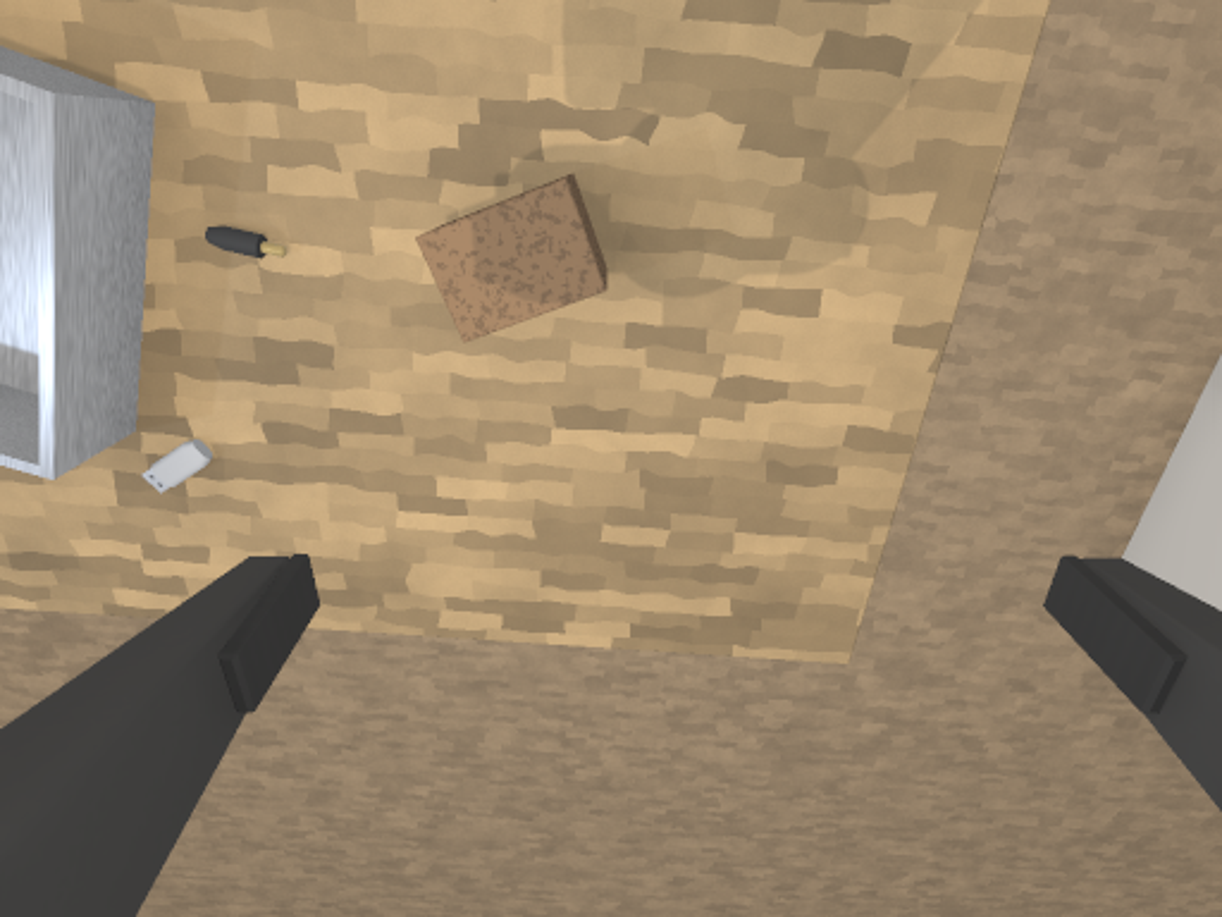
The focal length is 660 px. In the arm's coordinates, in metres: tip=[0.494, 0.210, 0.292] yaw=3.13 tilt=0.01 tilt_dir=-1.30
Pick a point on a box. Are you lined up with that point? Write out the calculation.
Box: at (516, 259)
Going straight down, the gripper lands at: (631, 261)
Gap right in the picture ~ -0.049 m
Gap up in the picture ~ 0.009 m
Picture right, in the arm's axes = (cos(yaw), sin(yaw)) = (cos(3.13), sin(3.13)) = (-1.000, 0.012)
Picture up, in the arm's axes = (-sin(yaw), cos(yaw)) = (-0.012, -1.000)
Move = gap right * picture right + gap up * picture up = -0.049 * (-1.000, 0.012) + 0.009 * (-0.012, -1.000) = (0.049, -0.010) m
New position = tip + move = (0.494, 0.210) + (0.049, -0.010) = (0.543, 0.200) m
Length of the move = sqrt(0.049**2 + (-0.010)**2) = 0.050 m
Lined up (within 0.02 m)? 0.050 >= 0.02, so no
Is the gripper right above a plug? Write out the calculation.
Plug: at (242, 242)
Going straight down, the gripper lands at: (631, 261)
Gap right in the picture ~ -0.186 m
Gap up in the picture ~ 0.010 m
Picture right, in the arm's axes = (cos(yaw), sin(yaw)) = (cos(3.13), sin(3.13)) = (-1.000, 0.012)
Picture up, in the arm's axes = (-sin(yaw), cos(yaw)) = (-0.012, -1.000)
Move = gap right * picture right + gap up * picture up = -0.186 * (-1.000, 0.012) + 0.010 * (-0.012, -1.000) = (0.186, -0.012) m
New position = tip + move = (0.494, 0.210) + (0.186, -0.012) = (0.680, 0.198) m
Length of the move = sqrt(0.186**2 + (-0.012)**2) = 0.186 m
Lined up (within 0.02 m)? 0.186 >= 0.02, so no
